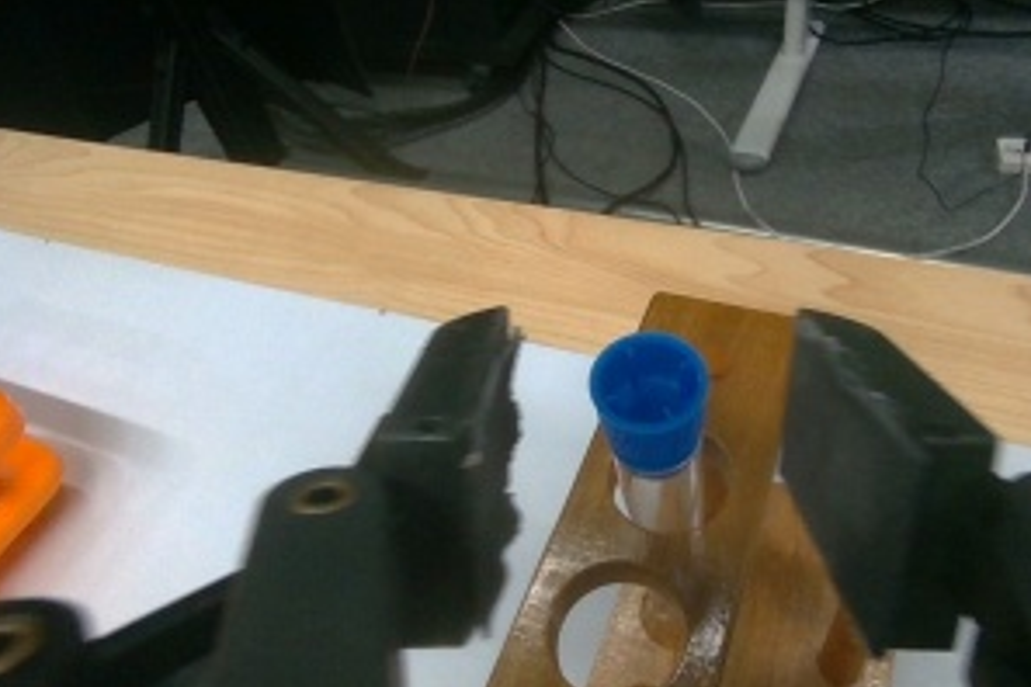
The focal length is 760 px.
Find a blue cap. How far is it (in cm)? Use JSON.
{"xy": [650, 372], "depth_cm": 10.9}
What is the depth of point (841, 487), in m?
0.08
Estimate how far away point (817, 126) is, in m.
1.41
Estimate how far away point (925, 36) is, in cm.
157.2
